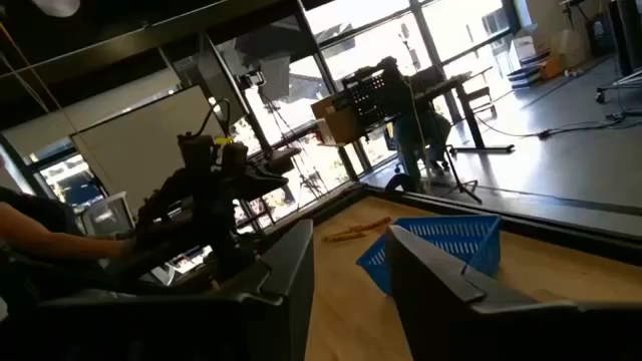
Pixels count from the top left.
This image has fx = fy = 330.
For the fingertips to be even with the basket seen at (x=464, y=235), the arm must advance 27.0 cm.
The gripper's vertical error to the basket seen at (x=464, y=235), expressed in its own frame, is 15.5 cm down.
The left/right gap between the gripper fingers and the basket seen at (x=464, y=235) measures 16.6 cm right.
